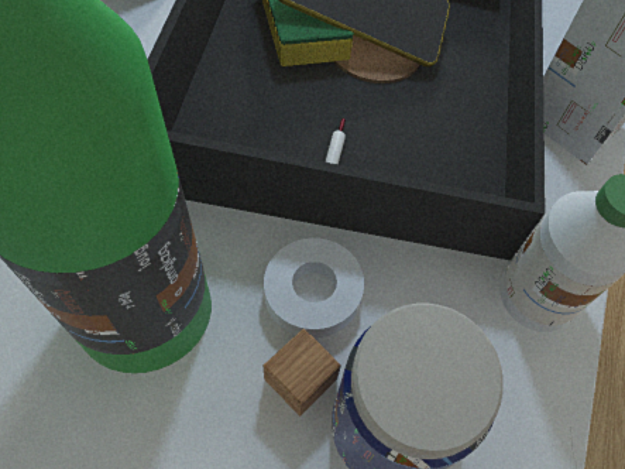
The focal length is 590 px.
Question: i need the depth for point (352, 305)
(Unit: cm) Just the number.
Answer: 42.2

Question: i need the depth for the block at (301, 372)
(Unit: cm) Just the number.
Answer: 38.2

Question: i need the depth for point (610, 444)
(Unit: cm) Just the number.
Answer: 120.6

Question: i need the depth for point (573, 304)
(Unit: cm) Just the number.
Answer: 38.6

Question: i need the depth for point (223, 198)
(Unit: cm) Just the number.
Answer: 46.8

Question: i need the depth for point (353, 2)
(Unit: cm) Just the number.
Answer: 52.9

